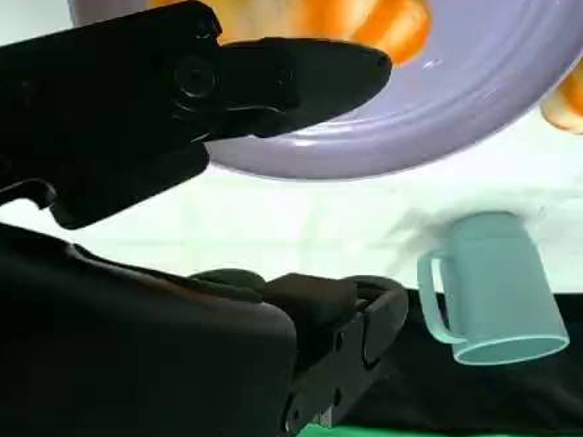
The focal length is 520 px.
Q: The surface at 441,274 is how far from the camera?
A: 39.1 cm from the camera.
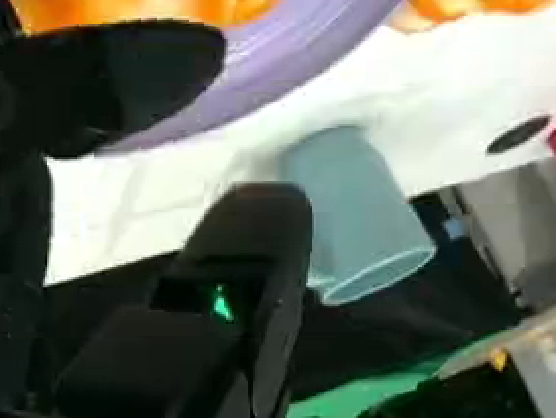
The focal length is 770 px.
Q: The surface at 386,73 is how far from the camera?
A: 46.6 cm from the camera.
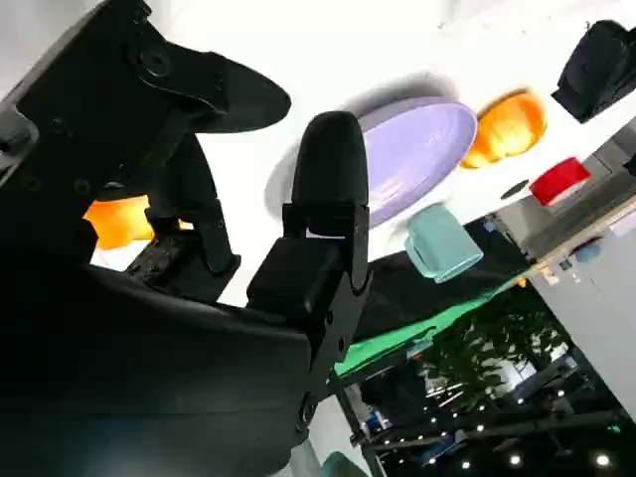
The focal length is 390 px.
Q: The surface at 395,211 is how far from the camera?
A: 43.9 cm from the camera.
